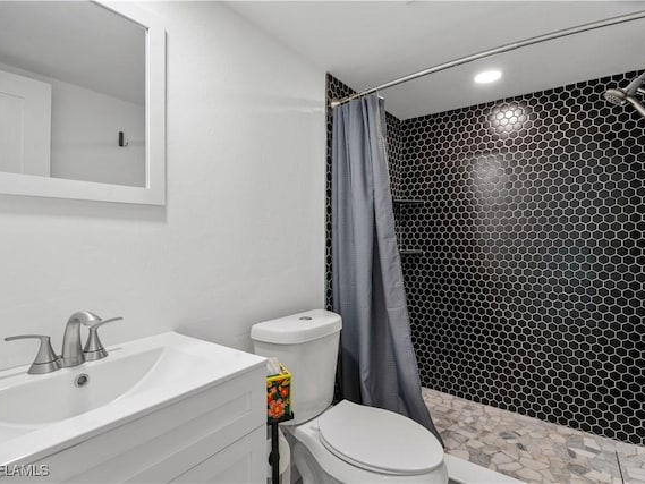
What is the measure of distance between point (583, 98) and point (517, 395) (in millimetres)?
1917

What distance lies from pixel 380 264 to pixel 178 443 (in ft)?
4.43

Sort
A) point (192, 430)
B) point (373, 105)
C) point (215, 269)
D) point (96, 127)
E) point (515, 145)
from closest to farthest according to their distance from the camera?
point (192, 430)
point (96, 127)
point (215, 269)
point (373, 105)
point (515, 145)

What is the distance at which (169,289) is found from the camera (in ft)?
4.45

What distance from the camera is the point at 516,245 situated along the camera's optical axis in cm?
237

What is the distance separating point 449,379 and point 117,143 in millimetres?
2531

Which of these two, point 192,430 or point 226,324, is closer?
point 192,430

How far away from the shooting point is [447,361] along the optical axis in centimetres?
266

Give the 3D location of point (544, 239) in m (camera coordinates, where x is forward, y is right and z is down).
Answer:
(2.27, 1.41, -0.01)

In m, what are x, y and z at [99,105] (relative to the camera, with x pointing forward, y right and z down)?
(1.19, -0.72, -0.44)

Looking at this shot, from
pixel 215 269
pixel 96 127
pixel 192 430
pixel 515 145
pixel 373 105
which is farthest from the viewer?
pixel 515 145

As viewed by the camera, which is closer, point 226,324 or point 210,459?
point 210,459

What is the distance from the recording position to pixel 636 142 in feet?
6.56

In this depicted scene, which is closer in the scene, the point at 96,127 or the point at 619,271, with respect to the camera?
the point at 96,127

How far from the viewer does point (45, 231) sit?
107cm

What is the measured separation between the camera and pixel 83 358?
1039mm

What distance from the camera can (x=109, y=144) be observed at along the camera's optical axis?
47.3 inches

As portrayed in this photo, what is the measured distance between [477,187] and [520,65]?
0.80m

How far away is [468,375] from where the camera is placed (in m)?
2.56

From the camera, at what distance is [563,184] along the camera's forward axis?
2.21m

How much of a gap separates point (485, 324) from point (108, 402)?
2258 mm

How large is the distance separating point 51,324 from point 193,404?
529 millimetres

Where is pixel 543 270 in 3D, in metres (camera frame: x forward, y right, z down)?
(2.27, 1.41, 0.18)
